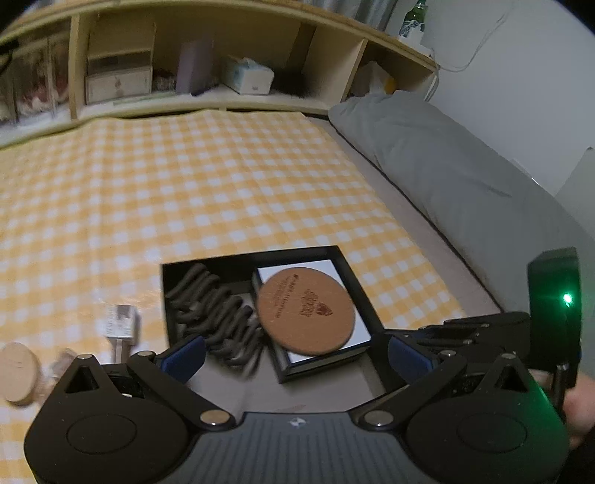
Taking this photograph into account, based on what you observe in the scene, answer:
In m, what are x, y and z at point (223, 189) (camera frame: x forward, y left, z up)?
(0.413, 0.116, 0.128)

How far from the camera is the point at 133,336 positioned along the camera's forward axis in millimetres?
244

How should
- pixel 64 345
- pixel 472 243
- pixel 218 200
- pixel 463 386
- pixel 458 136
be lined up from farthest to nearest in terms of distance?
1. pixel 458 136
2. pixel 472 243
3. pixel 218 200
4. pixel 64 345
5. pixel 463 386

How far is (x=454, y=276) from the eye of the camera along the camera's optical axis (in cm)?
46.6

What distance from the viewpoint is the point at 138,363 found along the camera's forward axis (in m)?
0.083

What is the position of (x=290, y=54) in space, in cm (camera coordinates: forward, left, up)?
(71.2, 2.2, 71.7)

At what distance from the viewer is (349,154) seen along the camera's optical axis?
61.0 centimetres

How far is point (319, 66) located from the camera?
0.696 m

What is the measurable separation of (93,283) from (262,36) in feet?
2.725

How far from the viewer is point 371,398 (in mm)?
278

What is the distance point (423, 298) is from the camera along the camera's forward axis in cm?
40.1

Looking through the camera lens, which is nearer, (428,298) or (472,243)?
(428,298)

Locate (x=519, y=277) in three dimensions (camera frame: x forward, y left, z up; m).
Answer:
(0.403, -0.421, -0.011)

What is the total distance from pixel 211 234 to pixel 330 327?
0.206 metres

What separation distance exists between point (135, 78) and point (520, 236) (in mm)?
922

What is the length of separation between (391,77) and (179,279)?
3.261ft

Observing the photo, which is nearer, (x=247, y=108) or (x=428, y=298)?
(x=428, y=298)

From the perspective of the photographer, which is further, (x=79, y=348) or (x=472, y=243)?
(x=472, y=243)

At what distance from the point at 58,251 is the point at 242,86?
0.585 metres

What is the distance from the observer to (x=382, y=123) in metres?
0.588

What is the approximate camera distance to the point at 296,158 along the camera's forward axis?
52.3cm

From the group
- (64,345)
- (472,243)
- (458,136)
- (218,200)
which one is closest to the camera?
(64,345)

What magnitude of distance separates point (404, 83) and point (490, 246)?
738 mm
